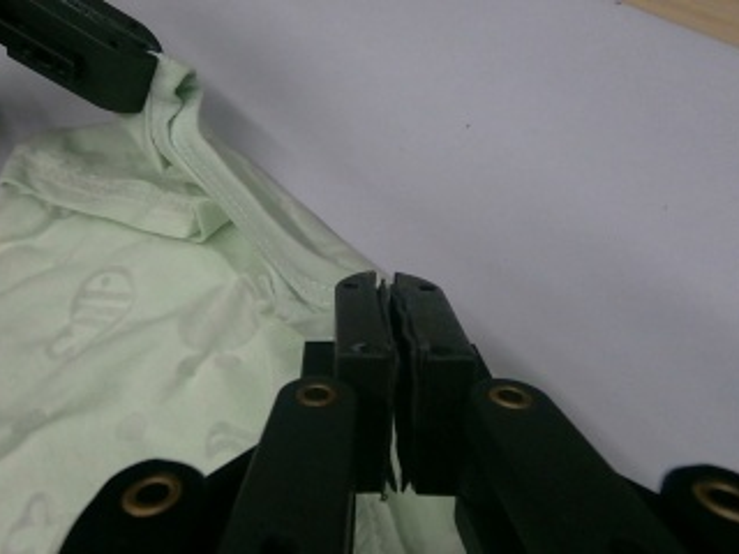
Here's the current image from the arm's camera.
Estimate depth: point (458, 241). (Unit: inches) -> roughly 6 inches
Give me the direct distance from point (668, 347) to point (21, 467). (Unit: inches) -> roughly 7 inches
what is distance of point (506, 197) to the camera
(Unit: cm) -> roughly 17 centimetres
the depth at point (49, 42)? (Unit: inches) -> roughly 5 inches
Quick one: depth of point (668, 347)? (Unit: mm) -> roughly 143 millimetres
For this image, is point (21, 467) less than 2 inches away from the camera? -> no
